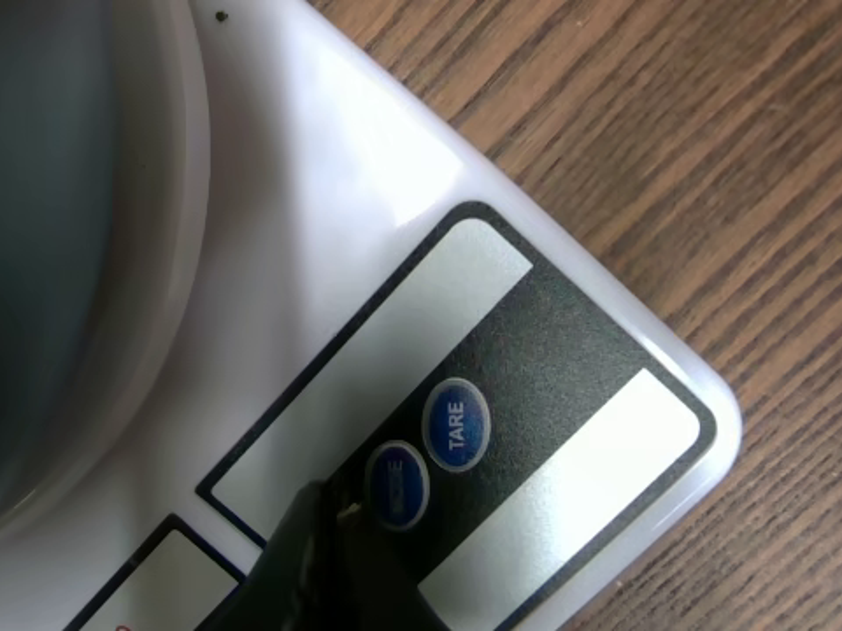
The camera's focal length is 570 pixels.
Ignore everything else; how wide is the round button at x=455, y=412 (m)? Roughly is fine.
Answer: 0.01 m
